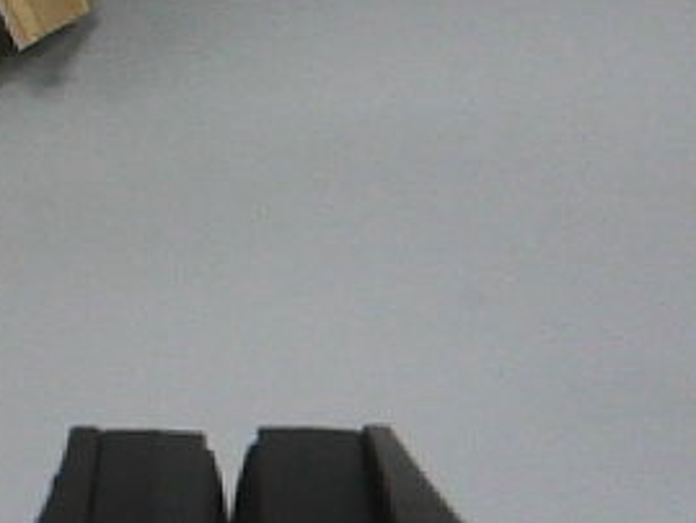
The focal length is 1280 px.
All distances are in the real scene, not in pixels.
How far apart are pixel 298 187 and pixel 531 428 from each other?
18.77 inches

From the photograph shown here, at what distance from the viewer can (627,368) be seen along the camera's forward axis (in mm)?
1451

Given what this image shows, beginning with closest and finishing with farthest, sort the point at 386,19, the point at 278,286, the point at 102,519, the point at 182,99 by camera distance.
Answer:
the point at 102,519 < the point at 278,286 < the point at 182,99 < the point at 386,19

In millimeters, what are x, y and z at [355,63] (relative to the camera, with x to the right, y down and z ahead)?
(12, -298, 1926)

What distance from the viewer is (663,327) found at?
1504 millimetres

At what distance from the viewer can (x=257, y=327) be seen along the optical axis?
147.5 cm

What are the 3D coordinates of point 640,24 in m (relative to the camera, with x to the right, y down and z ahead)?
(0.451, -0.369, 2.034)

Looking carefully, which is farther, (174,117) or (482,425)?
(174,117)

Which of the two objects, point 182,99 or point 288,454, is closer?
point 288,454

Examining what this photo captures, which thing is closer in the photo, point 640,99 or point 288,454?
point 288,454

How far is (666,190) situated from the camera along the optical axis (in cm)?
170.2

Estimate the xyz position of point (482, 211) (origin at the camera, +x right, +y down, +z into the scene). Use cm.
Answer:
(17.0, -6.5, 165.5)

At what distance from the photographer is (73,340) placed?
1444 mm

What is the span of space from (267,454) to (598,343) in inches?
54.65

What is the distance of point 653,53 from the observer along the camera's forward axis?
1.967 meters

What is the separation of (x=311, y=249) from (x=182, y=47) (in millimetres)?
523

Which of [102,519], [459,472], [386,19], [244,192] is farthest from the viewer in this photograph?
[386,19]

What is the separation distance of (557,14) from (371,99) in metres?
0.391

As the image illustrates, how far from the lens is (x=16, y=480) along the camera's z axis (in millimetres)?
1288

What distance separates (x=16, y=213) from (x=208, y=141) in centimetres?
29.0

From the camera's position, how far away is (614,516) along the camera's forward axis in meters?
1.295

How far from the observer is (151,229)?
1.603 metres

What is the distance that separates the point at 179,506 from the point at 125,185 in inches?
62.64
